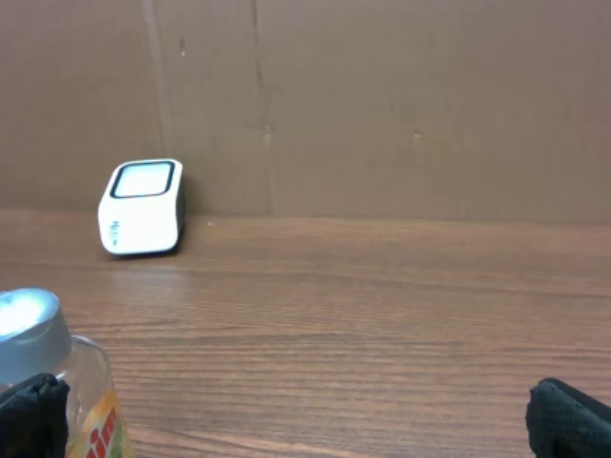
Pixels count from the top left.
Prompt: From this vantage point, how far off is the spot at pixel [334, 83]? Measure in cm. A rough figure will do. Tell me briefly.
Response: Measured from the camera, the spot at pixel [334, 83] is 57 centimeters away.

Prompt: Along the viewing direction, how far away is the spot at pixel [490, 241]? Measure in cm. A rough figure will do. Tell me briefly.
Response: The depth of the spot at pixel [490, 241] is 56 centimeters.

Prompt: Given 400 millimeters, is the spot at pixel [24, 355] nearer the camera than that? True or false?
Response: True

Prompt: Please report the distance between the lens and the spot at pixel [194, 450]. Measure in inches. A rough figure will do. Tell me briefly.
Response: The estimated depth of the spot at pixel [194, 450] from the camera is 12 inches.

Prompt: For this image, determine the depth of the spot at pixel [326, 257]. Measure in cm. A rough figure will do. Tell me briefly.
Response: From the viewpoint of this photo, the spot at pixel [326, 257] is 54 centimeters away.

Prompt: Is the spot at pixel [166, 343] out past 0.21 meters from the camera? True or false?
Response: True

